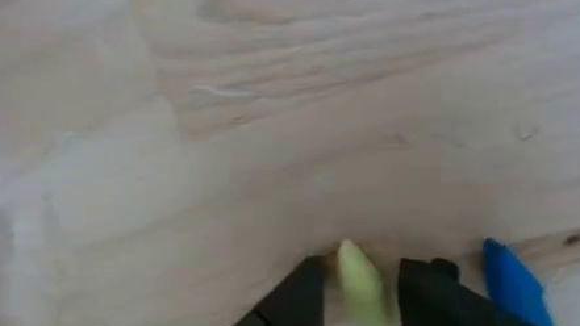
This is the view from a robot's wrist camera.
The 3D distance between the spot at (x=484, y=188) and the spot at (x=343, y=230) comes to 0.035 m.
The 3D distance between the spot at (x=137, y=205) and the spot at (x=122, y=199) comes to 0.004 m.
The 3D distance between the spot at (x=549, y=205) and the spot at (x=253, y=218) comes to 0.070 m.
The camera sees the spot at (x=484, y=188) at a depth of 0.095 m.
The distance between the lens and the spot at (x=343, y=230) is 0.104 m.
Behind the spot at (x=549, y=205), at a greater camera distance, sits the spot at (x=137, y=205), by 0.020 m.
